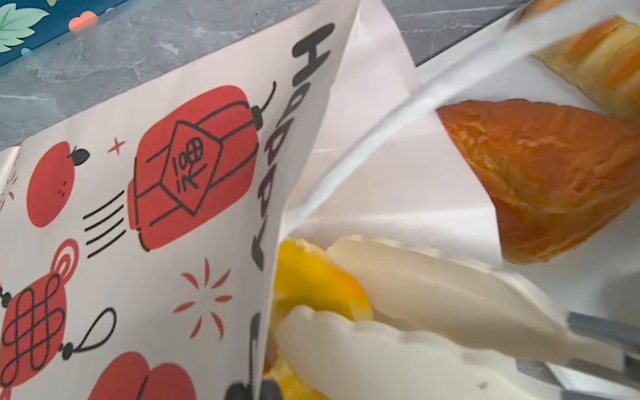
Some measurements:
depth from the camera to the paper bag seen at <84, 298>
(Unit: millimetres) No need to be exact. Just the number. 157
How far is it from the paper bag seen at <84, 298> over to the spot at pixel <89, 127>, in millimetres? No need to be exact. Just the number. 79
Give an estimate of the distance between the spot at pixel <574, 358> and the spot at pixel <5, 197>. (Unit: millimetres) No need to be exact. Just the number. 249
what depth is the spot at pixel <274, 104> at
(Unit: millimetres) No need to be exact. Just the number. 144
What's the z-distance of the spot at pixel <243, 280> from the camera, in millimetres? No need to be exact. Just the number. 121
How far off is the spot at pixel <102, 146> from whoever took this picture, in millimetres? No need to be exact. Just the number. 189
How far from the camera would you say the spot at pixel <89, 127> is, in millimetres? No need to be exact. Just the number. 201
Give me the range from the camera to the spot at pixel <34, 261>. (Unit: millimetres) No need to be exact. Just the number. 184
